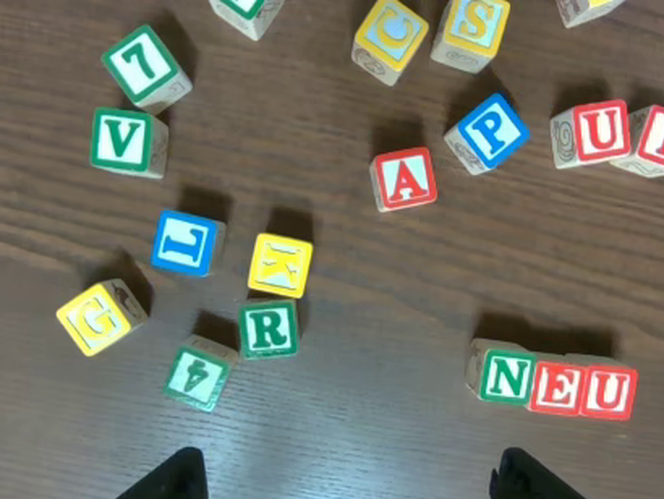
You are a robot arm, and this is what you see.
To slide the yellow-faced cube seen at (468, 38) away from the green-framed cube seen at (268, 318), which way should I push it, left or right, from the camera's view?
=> right
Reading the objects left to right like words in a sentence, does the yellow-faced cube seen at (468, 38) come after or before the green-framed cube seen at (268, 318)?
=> after
